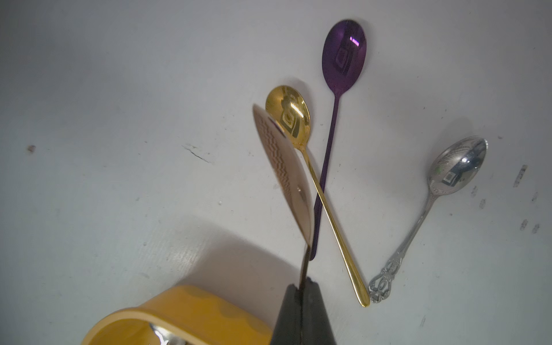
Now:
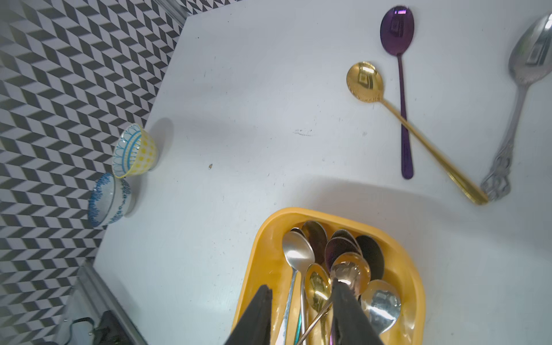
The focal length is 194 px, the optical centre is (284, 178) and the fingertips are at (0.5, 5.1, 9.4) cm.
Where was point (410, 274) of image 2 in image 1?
out of view
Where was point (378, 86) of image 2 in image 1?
[304, 136]
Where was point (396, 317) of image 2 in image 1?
out of view
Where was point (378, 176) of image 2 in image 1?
[280, 246]
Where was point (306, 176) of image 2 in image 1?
[193, 218]
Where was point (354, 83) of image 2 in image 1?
[275, 120]
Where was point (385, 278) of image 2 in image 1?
out of view
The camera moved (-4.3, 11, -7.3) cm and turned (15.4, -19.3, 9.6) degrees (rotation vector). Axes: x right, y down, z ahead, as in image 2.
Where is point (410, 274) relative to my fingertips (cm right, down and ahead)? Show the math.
Match in image 1: out of view, so can't triangulate
Depth: about 15.6 cm
Right of the camera: about 10.1 cm
Down from the camera: about 7.2 cm
Offset = (right, down, depth) - fingertips = (10.1, 7.2, 15.6) - (0.5, 5.1, 9.4) = (9.6, 2.1, 6.2) cm
If I closed now, would that point be between the fingertips? no
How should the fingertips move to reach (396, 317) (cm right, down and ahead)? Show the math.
Match in image 1: out of view, so can't triangulate
Depth: about 15.5 cm
Right of the camera: about 8.9 cm
Down from the camera: about 10.3 cm
Offset = (right, down, depth) - fingertips = (8.9, 10.3, 15.5) - (0.5, 5.1, 9.4) = (8.4, 5.2, 6.1) cm
If I closed now, would that point be between the fingertips? no
